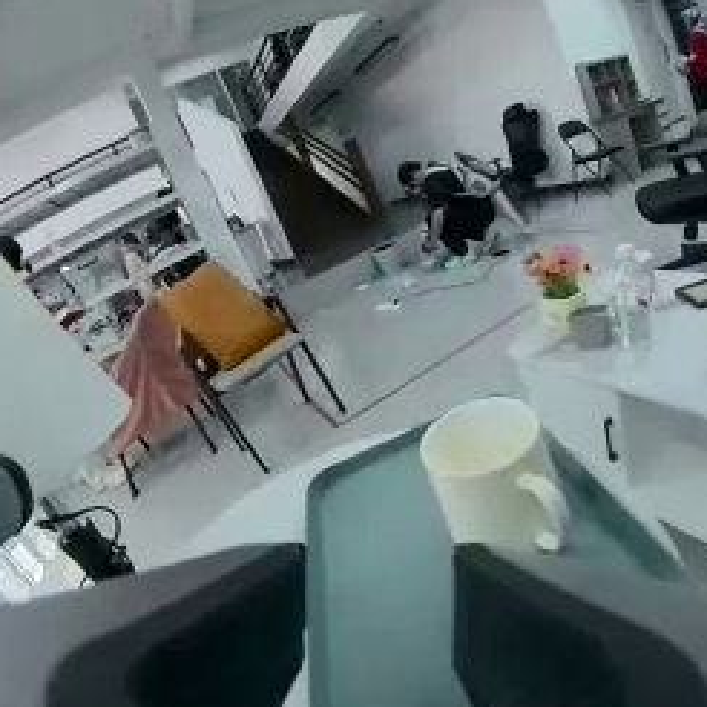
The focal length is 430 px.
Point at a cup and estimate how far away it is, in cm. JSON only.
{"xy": [490, 472], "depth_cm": 24.5}
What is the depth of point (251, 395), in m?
2.665
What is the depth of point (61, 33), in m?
2.364
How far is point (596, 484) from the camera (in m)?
0.294
